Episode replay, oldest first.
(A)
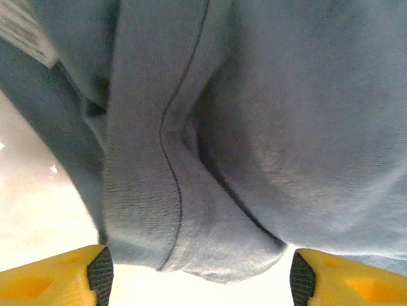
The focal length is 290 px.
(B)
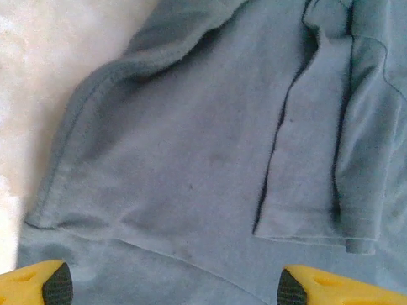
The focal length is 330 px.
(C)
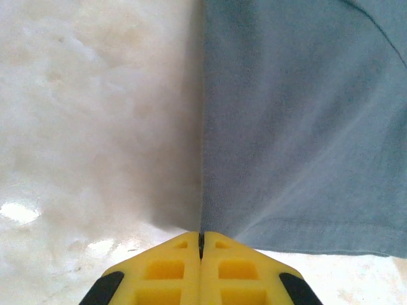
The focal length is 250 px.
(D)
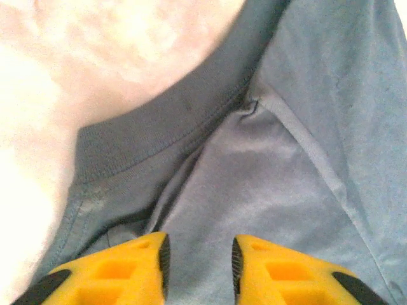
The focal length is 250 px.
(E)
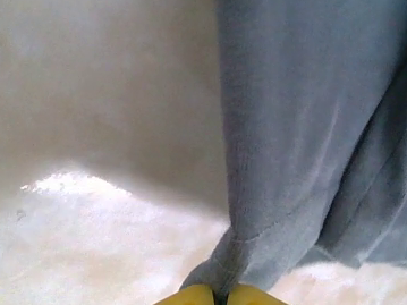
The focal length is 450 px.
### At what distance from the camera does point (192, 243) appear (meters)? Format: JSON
{"estimate_m": 0.151}

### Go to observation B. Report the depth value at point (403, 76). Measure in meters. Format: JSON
{"estimate_m": 0.317}

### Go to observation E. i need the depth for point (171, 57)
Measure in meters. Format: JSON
{"estimate_m": 0.121}

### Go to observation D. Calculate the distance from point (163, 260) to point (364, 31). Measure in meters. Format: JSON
{"estimate_m": 0.156}

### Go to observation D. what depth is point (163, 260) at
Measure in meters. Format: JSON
{"estimate_m": 0.085}

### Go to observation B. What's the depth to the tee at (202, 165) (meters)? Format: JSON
{"estimate_m": 0.197}

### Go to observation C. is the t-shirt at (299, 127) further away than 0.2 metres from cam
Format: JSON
{"estimate": false}

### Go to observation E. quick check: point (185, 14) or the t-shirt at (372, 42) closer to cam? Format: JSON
{"estimate": "point (185, 14)"}

